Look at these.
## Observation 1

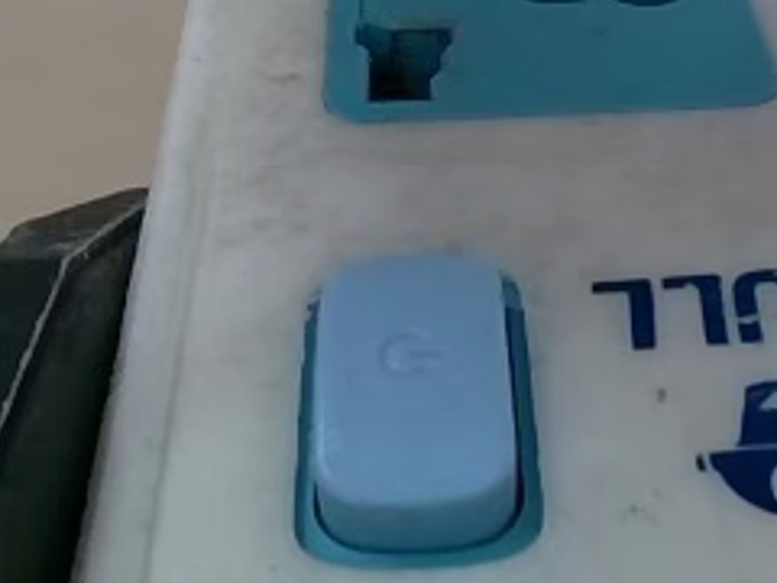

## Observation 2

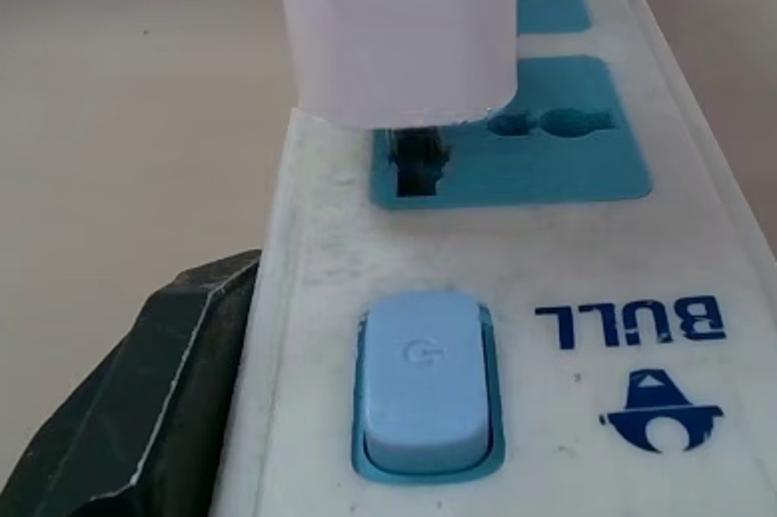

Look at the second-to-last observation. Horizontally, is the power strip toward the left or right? right
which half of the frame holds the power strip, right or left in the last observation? right
